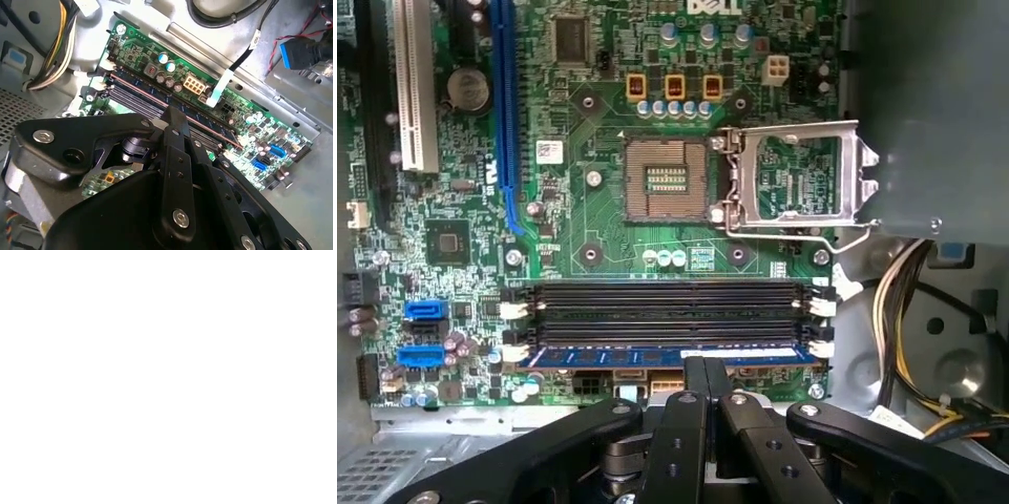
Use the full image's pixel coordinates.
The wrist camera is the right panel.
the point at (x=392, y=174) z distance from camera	20 centimeters
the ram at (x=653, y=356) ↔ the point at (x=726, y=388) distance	7 centimeters
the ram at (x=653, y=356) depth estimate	20 centimeters
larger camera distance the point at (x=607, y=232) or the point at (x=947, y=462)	the point at (x=607, y=232)
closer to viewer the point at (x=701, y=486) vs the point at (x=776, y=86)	the point at (x=701, y=486)
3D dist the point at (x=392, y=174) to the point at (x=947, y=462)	24 centimeters
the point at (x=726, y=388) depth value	13 centimeters
